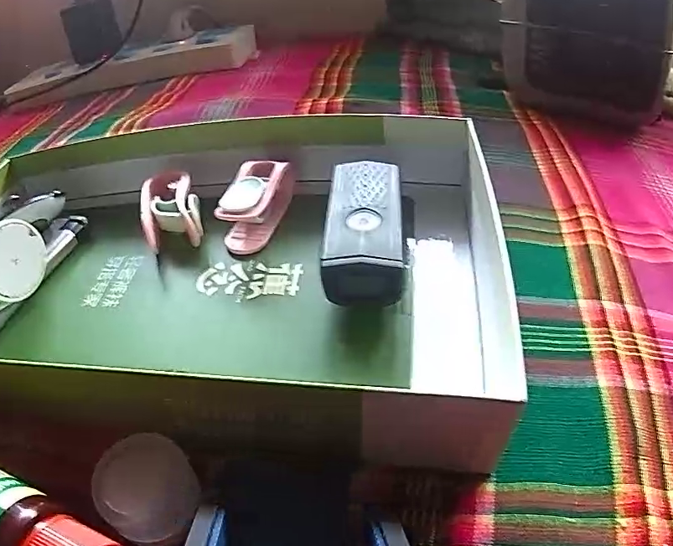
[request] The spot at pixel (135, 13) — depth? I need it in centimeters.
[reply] 49.7 cm.
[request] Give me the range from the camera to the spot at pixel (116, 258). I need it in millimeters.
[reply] 212 mm.
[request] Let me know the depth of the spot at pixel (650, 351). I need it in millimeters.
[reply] 161 mm.
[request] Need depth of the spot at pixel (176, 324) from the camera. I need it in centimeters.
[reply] 17.8 cm.
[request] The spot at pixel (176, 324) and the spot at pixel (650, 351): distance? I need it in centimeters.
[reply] 17.3 cm.
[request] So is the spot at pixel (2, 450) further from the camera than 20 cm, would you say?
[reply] No.
